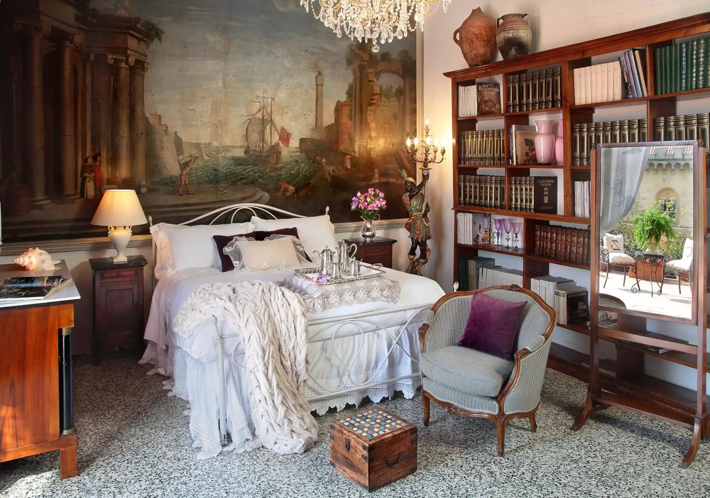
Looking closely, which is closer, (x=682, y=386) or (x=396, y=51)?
(x=682, y=386)

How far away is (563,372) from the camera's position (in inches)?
206

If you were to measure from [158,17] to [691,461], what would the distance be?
5.56 meters

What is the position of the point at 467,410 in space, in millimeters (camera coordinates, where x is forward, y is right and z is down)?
(3871, 716, 1023)

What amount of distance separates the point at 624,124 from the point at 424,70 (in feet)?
10.2

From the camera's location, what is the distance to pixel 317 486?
131 inches

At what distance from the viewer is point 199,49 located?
5945mm

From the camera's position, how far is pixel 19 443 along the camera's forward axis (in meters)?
3.34

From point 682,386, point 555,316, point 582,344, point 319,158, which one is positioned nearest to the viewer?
point 555,316

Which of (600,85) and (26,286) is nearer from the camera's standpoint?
(26,286)

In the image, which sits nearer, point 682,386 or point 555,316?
point 555,316

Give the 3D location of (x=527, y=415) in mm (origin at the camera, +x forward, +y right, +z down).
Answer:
(3883, 1096, 1058)

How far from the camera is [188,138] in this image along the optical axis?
5957 millimetres

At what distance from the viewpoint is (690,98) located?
4430 millimetres

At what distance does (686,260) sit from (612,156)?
0.81 m

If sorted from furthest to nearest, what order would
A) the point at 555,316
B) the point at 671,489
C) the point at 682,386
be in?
1. the point at 682,386
2. the point at 555,316
3. the point at 671,489

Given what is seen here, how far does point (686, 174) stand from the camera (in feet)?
12.0

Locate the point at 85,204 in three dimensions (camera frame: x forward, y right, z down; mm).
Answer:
(5562, -2455, -407)

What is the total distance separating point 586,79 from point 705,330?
7.55 ft

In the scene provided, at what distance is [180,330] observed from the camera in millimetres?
4090

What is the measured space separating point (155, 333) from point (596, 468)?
139 inches

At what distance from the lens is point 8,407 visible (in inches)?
130

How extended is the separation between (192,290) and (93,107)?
215 cm
